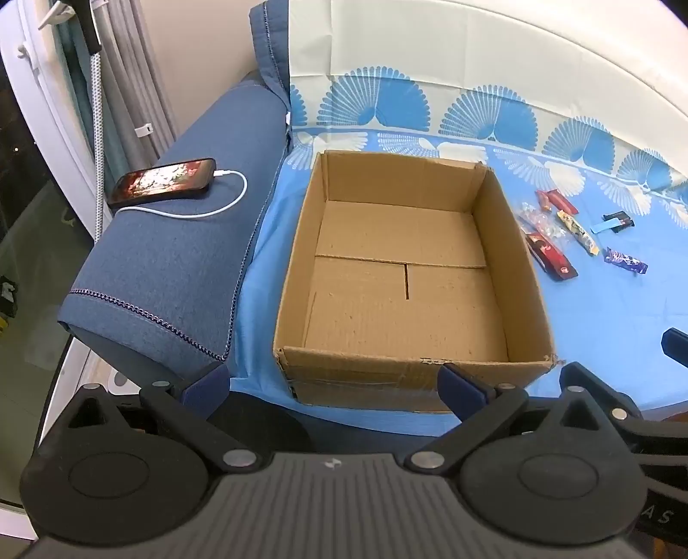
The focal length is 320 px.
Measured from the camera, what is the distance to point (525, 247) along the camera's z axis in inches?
13.70

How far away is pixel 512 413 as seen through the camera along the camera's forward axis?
0.07m

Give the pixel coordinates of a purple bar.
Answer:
(626, 261)

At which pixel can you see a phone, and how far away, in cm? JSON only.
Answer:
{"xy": [164, 181], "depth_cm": 38.3}

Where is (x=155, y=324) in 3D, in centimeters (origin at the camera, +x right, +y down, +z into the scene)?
(-18.7, 3.9, 29.3)

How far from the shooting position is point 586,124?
582mm

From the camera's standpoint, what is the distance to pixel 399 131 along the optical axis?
0.72 metres

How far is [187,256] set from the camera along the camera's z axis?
348mm

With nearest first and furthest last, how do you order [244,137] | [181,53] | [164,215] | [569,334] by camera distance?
1. [164,215]
2. [569,334]
3. [244,137]
4. [181,53]

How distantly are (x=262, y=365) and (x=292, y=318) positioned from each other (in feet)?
0.35

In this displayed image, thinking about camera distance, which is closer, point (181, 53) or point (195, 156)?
point (195, 156)

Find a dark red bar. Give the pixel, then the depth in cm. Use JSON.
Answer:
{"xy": [551, 258], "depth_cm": 48.3}

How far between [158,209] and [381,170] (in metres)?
0.35

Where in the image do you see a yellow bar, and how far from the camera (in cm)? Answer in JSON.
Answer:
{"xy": [578, 232], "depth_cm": 51.9}

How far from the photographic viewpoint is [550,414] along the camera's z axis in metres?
0.07

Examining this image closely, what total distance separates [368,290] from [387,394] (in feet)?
0.55

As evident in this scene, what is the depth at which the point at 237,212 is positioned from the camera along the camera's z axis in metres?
0.43

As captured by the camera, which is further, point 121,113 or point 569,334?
point 121,113

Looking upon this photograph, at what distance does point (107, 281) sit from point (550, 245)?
700 mm

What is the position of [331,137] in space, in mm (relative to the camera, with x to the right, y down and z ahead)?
(-12, -368, 730)

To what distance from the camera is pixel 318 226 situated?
19.12 inches
